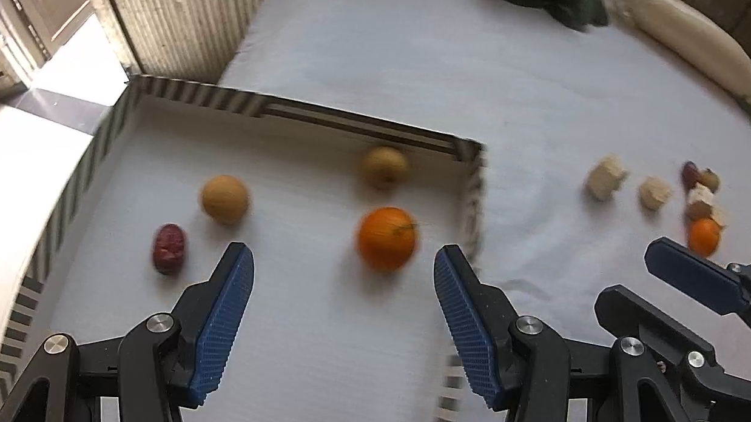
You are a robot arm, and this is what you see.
> If the hand sits mid-frame, which side of it, left or right, has more room to spare because of the wrinkled red date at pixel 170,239?
Right
> Would a robot be mistaken if it reported that the orange at pixel 389,231 appears right of the wrinkled red date in the camera image?
No
> Should a gripper that must stay clear of the orange at pixel 389,231 avoid moving right from the round tan fruit at pixel 224,197, as seen by the camera?
Yes
